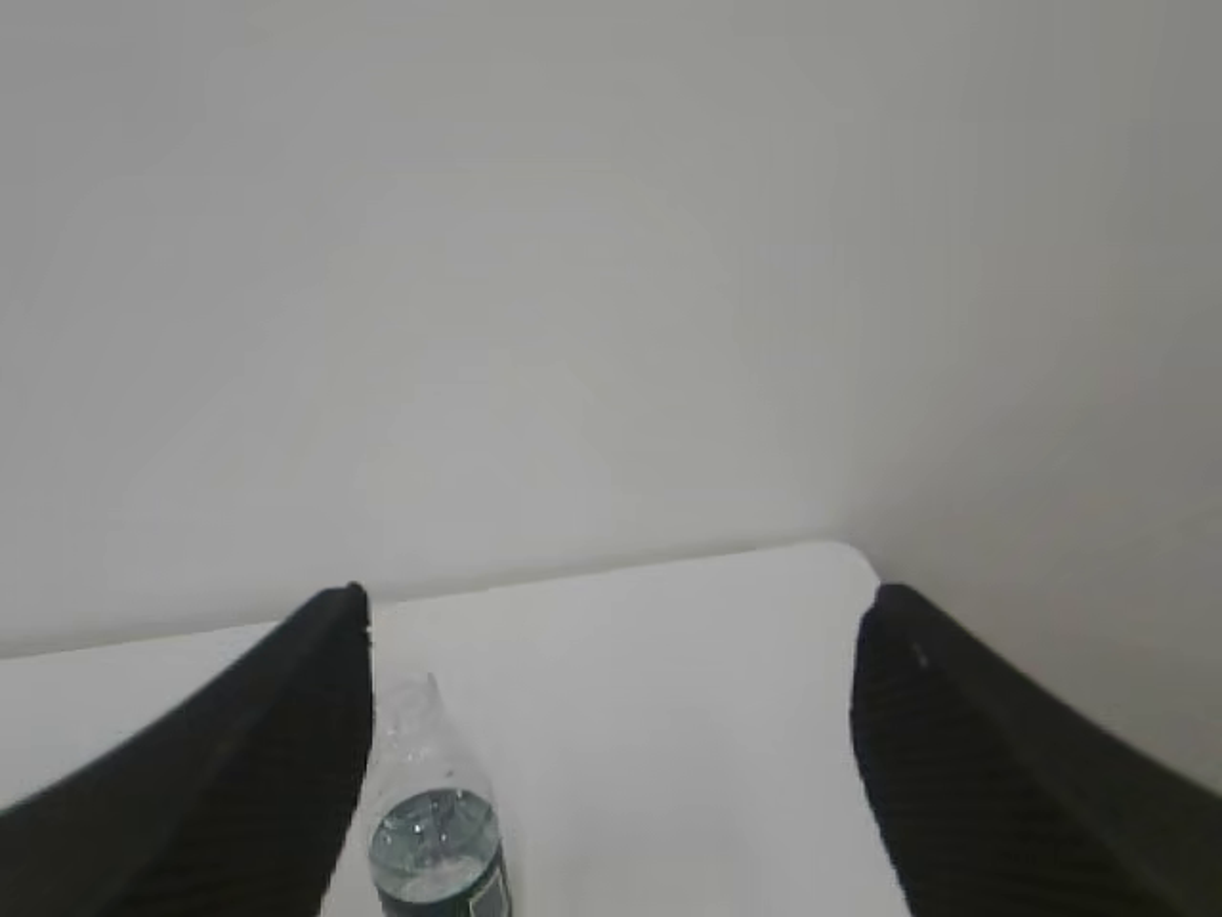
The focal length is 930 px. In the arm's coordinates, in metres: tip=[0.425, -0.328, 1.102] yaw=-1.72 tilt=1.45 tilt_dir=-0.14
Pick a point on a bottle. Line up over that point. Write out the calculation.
Bottle: at (432, 831)
Where the gripper would land: below the image
Offset right in the image ≈ -0.077 m
Offset up in the image ≈ 0.158 m
Image right, in the arm's axes = (cos(yaw), sin(yaw)) = (cos(-1.72), sin(-1.72)) = (-0.149, -0.989)
Image up, in the arm's axes = (-sin(yaw), cos(yaw)) = (0.989, -0.149)
Move = offset right * image right + offset up * image up = -0.077 * (-0.149, -0.989) + 0.158 * (0.989, -0.149) = (0.168, 0.053) m
Target = tip + move = (0.425, -0.328) + (0.168, 0.053) = (0.593, -0.275) m
Distance to move = sqrt(0.168^2 + 0.053^2) = 0.176 m
Lined up before moving (within 0.02 m)? 0.176 >= 0.02, so no
